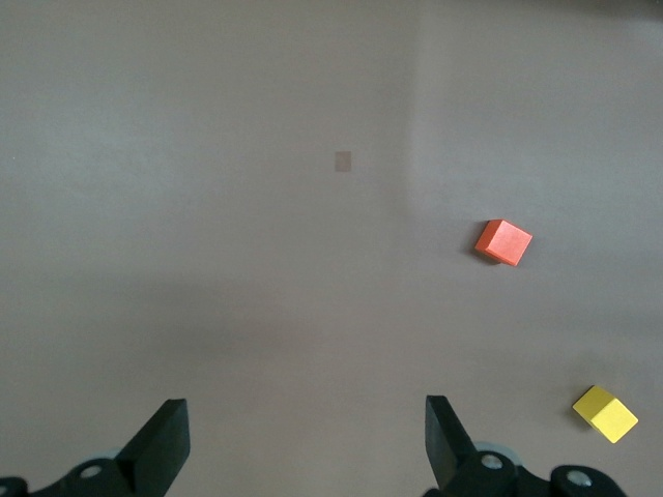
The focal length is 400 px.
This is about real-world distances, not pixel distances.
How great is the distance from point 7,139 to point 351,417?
2.159ft

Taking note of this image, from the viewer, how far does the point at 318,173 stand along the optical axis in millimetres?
587

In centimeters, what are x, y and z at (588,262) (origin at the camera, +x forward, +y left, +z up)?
(59.5, -37.9, -1.4)

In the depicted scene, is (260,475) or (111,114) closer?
(111,114)

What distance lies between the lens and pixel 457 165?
1.919 feet

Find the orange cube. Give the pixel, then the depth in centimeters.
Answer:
(503, 240), 55.3 centimeters

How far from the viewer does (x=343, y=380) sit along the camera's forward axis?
0.609m

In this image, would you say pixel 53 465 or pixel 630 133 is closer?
pixel 630 133

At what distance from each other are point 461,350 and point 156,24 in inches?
25.76

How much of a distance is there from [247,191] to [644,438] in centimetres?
71.4

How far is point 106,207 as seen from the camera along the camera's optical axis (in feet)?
1.941

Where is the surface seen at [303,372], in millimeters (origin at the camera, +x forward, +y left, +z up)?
(608, 48, -181)

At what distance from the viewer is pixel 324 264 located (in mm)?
596

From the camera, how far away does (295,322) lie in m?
0.603

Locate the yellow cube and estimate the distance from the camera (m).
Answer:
(606, 414), 0.563 m

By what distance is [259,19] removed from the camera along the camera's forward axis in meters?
0.571

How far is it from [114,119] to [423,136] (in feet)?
1.480

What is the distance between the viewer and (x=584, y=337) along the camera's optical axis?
0.603 m

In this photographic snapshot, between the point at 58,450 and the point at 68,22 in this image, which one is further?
the point at 58,450
